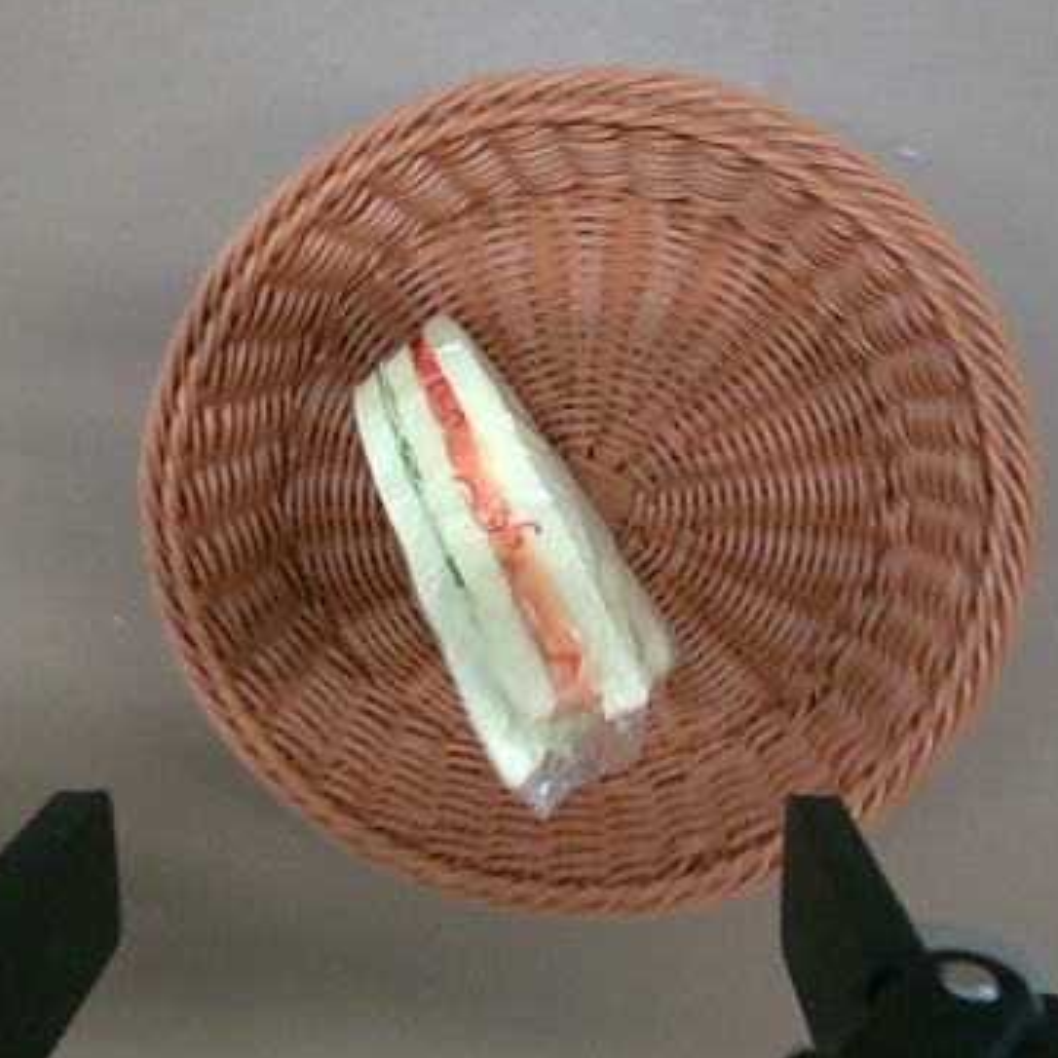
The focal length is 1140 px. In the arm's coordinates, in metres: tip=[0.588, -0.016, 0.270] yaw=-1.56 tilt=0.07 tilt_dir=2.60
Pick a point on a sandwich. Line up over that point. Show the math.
Sandwich: pixel (507, 565)
Where the gripper would land: (521, 484)
Gap right in the image ≈ -0.004 m
Gap up in the image ≈ -0.020 m
Image right, in the arm's axes = (cos(yaw), sin(yaw)) = (cos(-1.56), sin(-1.56)) = (0.011, -1.000)
Image up, in the arm's axes = (-sin(yaw), cos(yaw)) = (1.000, 0.011)
Move = gap right × image right + gap up × image up = -0.004 × (0.011, -1.000) + (-0.020) × (1.000, 0.011) = (-0.020, 0.004) m
Goal = tip + move = (0.588, -0.016) + (-0.020, 0.004) = (0.568, -0.012) m
Distance to move = √((-0.020)² + 0.004²) = 0.02040 m
Lined up before the move (within 0.02 m)? 0.02040 ≥ 0.02, so no
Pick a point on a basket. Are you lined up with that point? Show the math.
Basket: pixel (857, 317)
Where the gripper would land: (521, 484)
Gap right in the image ≈ 0.112 m
Gap up in the image ≈ 0.043 m
Image right, in the arm's axes = (cos(yaw), sin(yaw)) = (cos(-1.56), sin(-1.56)) = (0.011, -1.000)
Image up, in the arm's axes = (-sin(yaw), cos(yaw)) = (1.000, 0.011)
Move = gap right × image right + gap up × image up = 0.112 × (0.011, -1.000) + 0.043 × (1.000, 0.011) = (0.044, -0.112) m
Goal = tip + move = (0.588, -0.016) + (0.044, -0.112) = (0.632, -0.128) m
Distance to move = √(0.044² + (-0.112)²) = 0.120 m
Lined up (within 0.02 m)? 0.120 ≥ 0.02, so no
